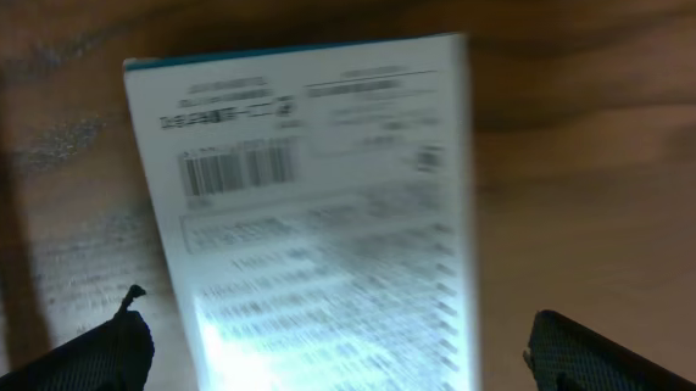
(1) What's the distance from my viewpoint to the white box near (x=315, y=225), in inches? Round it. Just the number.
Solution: 4
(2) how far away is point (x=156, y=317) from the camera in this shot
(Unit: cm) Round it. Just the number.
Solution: 11
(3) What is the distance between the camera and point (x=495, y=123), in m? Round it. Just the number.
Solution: 0.12
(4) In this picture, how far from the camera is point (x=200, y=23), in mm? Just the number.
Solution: 101
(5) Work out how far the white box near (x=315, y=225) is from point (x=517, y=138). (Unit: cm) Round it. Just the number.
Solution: 7
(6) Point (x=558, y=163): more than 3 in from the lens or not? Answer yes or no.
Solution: yes
